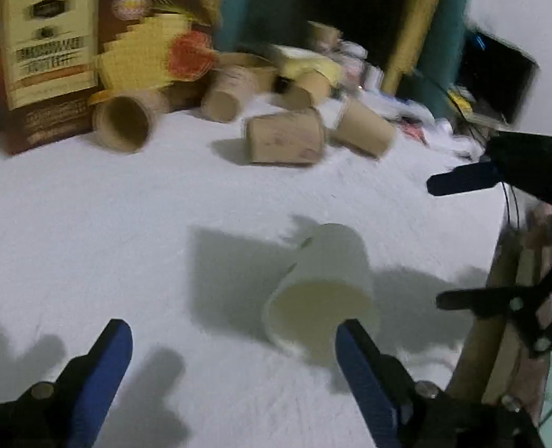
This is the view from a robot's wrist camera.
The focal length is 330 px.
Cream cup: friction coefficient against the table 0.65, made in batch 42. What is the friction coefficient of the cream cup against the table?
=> The cream cup's friction coefficient against the table is 0.65.
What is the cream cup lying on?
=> The cream cup is lying on the pale tabletop.
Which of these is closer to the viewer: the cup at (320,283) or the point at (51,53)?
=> Should be the cup.
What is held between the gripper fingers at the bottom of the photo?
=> Nothing, the fingers are open.
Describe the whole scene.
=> A pale table is seen from a camera above black gripper fingers, with more black fingers reaching in from the right. A cream cup lies on its side in the foreground. Several tan cups and a blurry clutter of yellow, red and brown items are towards the back.
